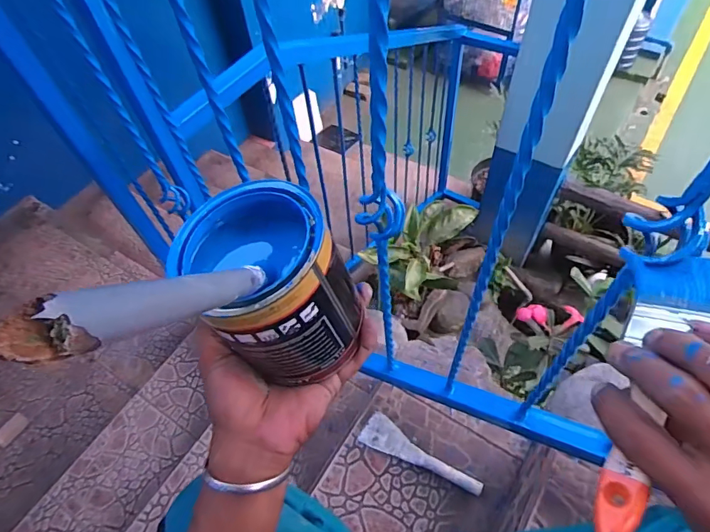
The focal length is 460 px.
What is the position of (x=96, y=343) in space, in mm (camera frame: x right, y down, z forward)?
(-74, 22, 131)

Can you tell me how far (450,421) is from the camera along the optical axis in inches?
35.98

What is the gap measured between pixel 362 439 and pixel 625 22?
1.598 m

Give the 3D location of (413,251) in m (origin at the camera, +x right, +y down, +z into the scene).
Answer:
(0.223, -0.055, 1.766)

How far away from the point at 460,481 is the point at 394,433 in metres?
0.146

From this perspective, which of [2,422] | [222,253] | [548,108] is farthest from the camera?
[548,108]

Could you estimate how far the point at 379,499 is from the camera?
33.34 inches

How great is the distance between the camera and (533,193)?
226.2 centimetres

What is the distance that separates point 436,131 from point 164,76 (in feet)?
5.480

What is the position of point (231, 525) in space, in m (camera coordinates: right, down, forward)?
(-0.085, 0.179, 0.315)

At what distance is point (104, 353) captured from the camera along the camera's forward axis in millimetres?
1598

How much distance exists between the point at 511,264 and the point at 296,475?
1.992m

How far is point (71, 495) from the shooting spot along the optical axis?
122.7cm

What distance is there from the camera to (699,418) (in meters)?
0.220

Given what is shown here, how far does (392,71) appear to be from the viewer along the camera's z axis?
1.575 m

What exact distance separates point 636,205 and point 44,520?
281.0cm

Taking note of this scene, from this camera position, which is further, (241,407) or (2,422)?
(2,422)

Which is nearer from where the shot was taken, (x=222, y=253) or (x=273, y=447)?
(x=273, y=447)

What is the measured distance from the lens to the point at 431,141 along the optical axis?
224.4 cm

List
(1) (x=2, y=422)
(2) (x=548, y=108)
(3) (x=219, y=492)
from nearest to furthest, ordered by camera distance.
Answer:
(3) (x=219, y=492) < (1) (x=2, y=422) < (2) (x=548, y=108)

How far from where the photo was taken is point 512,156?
2187 millimetres

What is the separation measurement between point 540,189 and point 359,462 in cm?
178.8
